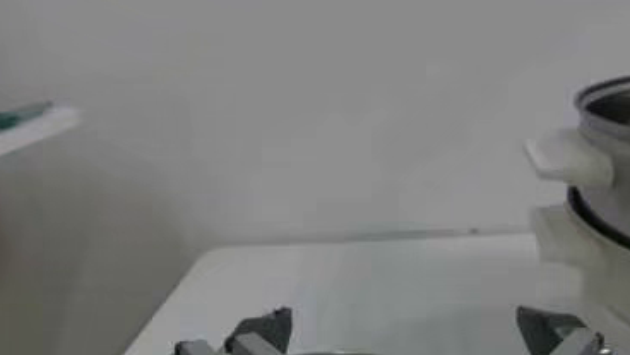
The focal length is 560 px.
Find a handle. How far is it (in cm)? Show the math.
Position in the image: (567, 158)
Edge pixels: (528, 157), (608, 157)
Span in pixels = 608 - 528 = 80 px
Physical span ≈ 5.1 cm
Distance from the camera = focal length · physical span / span in pixels = 560 · 5.1 / 80 = 35.7 cm
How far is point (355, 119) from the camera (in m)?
0.693
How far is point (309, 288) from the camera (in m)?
0.624
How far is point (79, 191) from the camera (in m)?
0.750
